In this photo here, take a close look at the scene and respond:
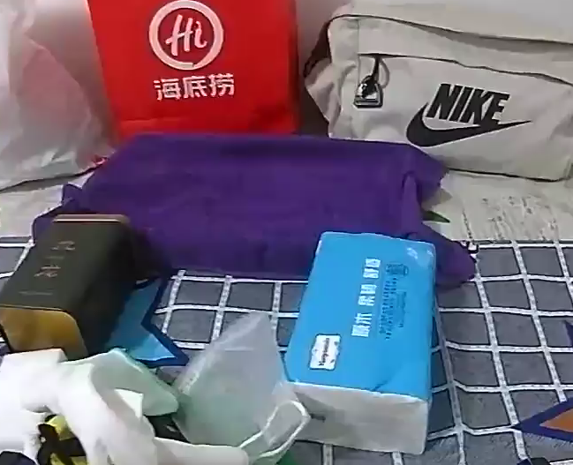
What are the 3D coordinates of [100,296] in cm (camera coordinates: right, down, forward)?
(-14.1, 4.7, 39.3)

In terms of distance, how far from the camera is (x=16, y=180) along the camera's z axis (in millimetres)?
615

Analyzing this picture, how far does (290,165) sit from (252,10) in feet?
0.600

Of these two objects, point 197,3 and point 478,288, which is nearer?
point 478,288

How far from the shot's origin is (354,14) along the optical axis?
594 millimetres

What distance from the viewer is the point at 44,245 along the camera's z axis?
41.6cm

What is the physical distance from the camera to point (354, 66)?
61.4cm

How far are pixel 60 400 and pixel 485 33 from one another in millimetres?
565

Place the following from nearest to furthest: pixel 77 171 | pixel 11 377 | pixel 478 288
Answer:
1. pixel 11 377
2. pixel 478 288
3. pixel 77 171

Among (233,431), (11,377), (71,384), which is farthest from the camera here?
(11,377)

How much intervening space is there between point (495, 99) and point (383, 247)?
0.292 metres

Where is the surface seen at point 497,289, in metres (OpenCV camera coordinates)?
(0.177, 0.045, 0.430)

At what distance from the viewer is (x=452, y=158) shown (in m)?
0.600

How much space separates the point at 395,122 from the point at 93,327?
0.394 m

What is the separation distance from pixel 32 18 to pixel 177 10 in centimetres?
17.4

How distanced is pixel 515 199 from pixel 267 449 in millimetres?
415

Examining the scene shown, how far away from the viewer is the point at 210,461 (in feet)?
0.868

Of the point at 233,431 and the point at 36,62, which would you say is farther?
the point at 36,62

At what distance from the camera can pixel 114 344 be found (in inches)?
15.92

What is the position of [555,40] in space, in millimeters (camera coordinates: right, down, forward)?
(317, -237, 562)

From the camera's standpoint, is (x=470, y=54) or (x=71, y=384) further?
(x=470, y=54)

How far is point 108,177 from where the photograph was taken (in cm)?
56.9

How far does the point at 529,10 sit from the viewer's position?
673 mm
